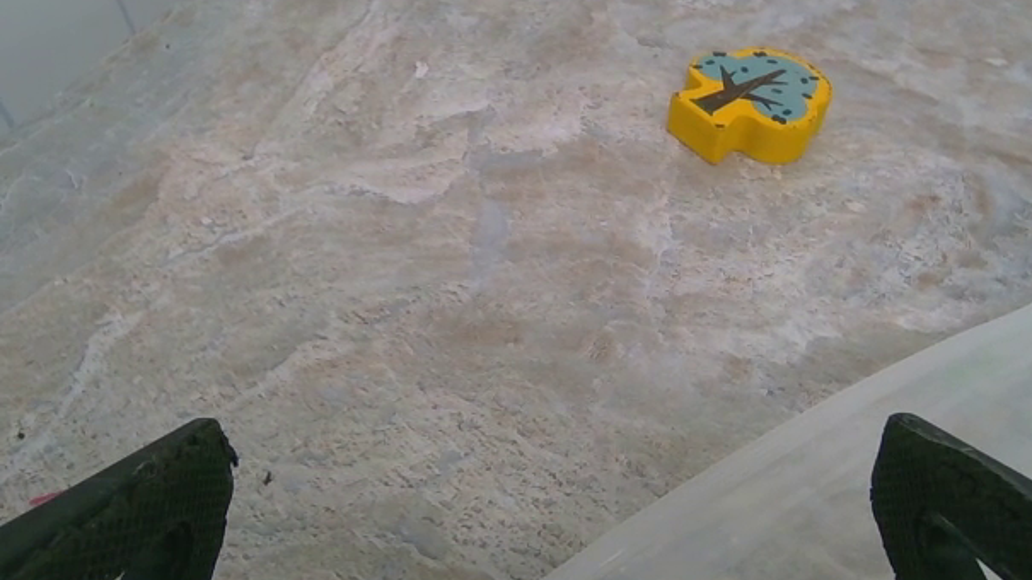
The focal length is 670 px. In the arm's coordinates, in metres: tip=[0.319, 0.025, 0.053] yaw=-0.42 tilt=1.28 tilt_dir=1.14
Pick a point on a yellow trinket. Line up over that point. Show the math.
Yellow trinket: at (749, 106)
Going straight down, the gripper lands at: (546, 576)
Offset right in the picture ≈ 0.066 m
Offset up in the picture ≈ 0.138 m
Picture right, in the arm's axes = (cos(yaw), sin(yaw)) = (cos(-0.42), sin(-0.42)) = (0.913, -0.408)
Picture up, in the arm's axes = (-sin(yaw), cos(yaw)) = (0.408, 0.913)
Move = offset right × picture right + offset up × picture up = 0.066 × (0.913, -0.408) + 0.138 × (0.408, 0.913) = (0.117, 0.099) m
Target = tip + move = (0.319, 0.025) + (0.117, 0.099) = (0.436, 0.124) m
Length of the move = √(0.117² + 0.099²) = 0.153 m
Lined up before moving (within 0.02 m)? 0.153 ≥ 0.02, so no
